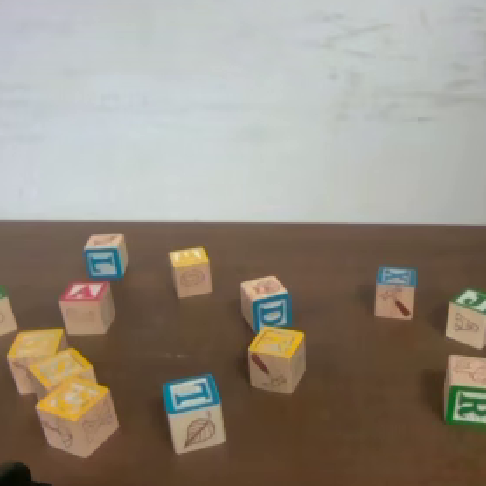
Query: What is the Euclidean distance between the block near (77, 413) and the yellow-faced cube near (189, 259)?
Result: Roughly 194 millimetres
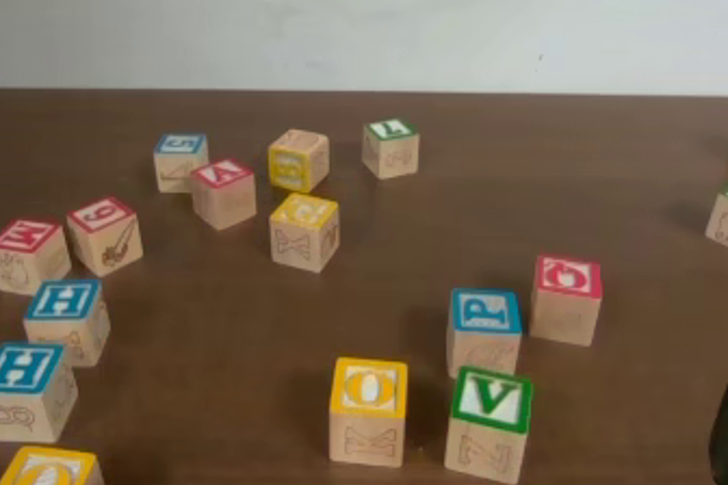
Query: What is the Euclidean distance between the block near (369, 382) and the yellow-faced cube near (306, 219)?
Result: Roughly 125 millimetres
